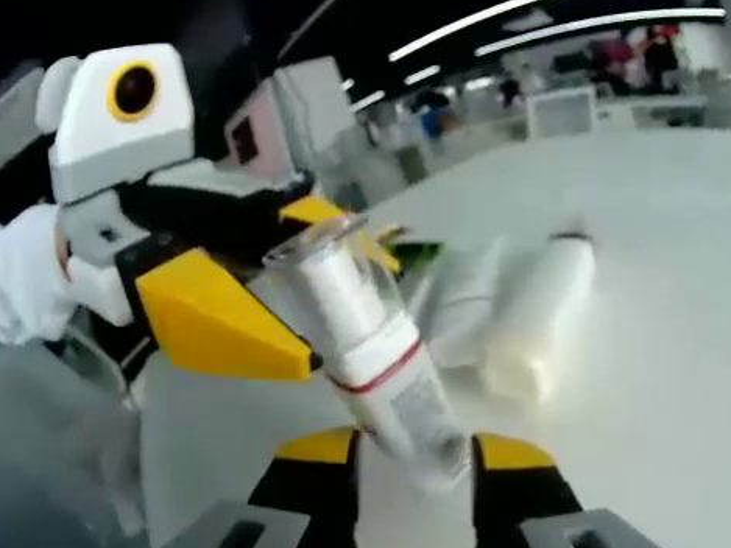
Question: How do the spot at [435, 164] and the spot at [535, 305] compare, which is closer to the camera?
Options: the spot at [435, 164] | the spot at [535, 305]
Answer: the spot at [535, 305]

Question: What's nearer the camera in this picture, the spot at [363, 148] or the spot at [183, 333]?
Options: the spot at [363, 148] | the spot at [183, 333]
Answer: the spot at [183, 333]

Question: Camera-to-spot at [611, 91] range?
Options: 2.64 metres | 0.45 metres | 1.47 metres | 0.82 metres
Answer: 2.64 metres

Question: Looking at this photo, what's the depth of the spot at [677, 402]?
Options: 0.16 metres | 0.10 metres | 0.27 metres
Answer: 0.10 metres

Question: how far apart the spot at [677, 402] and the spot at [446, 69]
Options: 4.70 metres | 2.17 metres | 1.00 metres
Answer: 4.70 metres

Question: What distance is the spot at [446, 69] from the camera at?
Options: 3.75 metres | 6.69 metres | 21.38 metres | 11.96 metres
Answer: 3.75 metres

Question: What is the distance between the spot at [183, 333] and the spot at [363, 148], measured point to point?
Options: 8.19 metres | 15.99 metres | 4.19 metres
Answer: 4.19 metres

